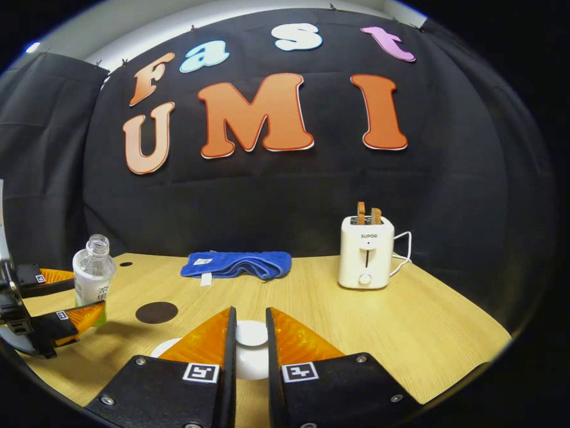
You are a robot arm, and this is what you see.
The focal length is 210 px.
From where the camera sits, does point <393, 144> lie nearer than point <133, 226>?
Yes.
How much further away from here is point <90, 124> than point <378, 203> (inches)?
3.6
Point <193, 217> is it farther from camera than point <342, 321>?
Yes.
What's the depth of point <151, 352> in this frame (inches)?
7.6
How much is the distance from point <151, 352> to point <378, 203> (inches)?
25.7
